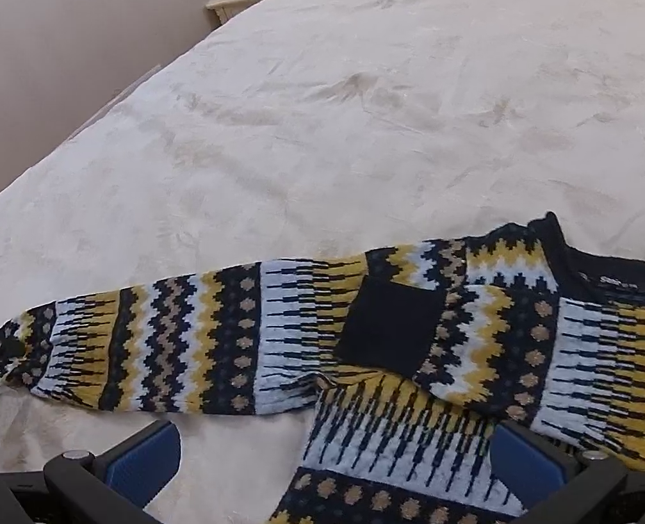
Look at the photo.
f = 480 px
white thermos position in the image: Not in this picture.
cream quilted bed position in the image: [460, 87]
